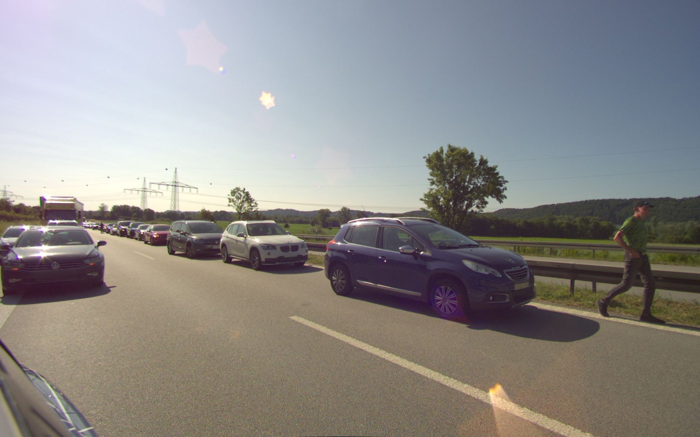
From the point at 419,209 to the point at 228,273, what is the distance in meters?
22.5

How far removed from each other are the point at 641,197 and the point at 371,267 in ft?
13.8

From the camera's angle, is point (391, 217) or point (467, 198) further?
point (467, 198)

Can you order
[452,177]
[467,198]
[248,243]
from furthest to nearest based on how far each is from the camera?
[452,177] > [467,198] > [248,243]

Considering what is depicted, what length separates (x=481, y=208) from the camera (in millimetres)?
27945

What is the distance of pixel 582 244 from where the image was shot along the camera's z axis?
18.3m

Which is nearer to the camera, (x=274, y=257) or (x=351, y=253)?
(x=351, y=253)

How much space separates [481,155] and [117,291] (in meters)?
28.0

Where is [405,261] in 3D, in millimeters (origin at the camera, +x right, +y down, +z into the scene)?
(1005, 705, 6005)

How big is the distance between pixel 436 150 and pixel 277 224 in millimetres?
19701

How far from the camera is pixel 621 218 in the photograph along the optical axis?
17.4 feet

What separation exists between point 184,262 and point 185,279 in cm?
512

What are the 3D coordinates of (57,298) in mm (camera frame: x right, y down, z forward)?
(-5714, 1573, 7236)

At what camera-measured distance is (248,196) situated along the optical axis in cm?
7152

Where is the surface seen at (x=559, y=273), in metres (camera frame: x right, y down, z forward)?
(3.98, 1.01, 6.72)

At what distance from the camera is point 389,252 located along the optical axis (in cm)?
632

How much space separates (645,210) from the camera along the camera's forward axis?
5280 millimetres

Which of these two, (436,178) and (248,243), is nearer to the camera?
(248,243)

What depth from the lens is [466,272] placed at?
17.0ft

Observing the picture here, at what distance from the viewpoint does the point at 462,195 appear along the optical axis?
30900mm

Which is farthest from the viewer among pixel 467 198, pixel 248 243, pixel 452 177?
pixel 452 177

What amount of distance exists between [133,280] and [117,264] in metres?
5.11

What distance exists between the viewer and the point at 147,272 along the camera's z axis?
36.4 feet
